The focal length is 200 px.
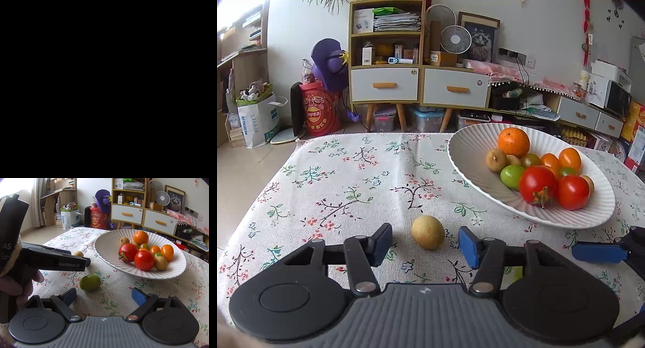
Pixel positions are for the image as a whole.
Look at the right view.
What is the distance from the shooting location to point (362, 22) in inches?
29.51

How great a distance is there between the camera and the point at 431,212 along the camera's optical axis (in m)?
0.183

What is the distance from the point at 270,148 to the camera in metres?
0.973

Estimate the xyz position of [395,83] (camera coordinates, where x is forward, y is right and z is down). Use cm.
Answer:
(94.0, -15.6, -52.0)

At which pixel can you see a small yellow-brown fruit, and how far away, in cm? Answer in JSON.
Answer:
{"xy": [427, 232], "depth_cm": 14.6}

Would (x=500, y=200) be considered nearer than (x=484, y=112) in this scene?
Yes

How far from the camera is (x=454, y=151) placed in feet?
0.680

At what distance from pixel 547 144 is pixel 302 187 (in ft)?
1.113

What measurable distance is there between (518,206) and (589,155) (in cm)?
36.6

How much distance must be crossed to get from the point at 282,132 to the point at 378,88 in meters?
0.795

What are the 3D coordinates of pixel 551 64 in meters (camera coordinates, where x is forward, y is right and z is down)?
(1.090, 0.964, -0.907)

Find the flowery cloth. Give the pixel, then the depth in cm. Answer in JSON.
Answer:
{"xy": [337, 182], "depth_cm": 21.6}

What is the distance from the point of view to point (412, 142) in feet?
0.977

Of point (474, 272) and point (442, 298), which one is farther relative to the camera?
point (474, 272)

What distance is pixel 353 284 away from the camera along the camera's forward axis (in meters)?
0.060

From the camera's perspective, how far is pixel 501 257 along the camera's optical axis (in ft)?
0.261

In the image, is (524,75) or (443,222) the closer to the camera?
(443,222)

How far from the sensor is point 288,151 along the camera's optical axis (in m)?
0.942

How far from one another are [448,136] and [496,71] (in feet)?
2.951
